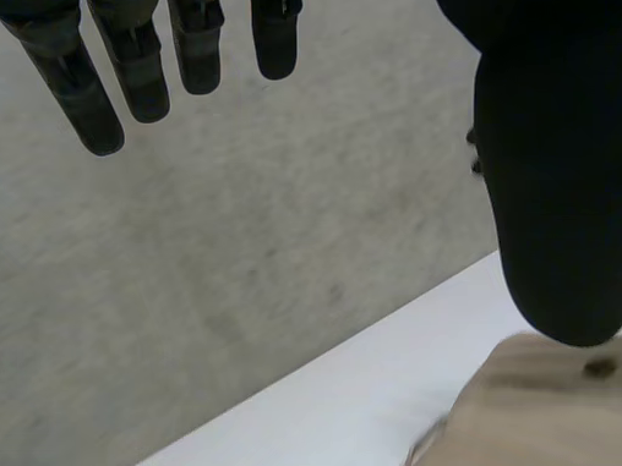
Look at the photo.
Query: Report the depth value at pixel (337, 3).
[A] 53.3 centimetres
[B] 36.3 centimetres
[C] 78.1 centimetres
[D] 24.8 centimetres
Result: C
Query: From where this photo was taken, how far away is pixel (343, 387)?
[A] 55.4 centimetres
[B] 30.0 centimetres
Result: A
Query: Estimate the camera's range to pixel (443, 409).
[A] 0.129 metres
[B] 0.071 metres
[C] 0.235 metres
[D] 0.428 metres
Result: D
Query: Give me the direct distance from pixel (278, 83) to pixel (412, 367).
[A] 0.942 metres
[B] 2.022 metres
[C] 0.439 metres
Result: C
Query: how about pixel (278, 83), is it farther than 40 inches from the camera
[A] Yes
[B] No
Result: B
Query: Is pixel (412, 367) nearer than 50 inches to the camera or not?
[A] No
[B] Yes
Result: B
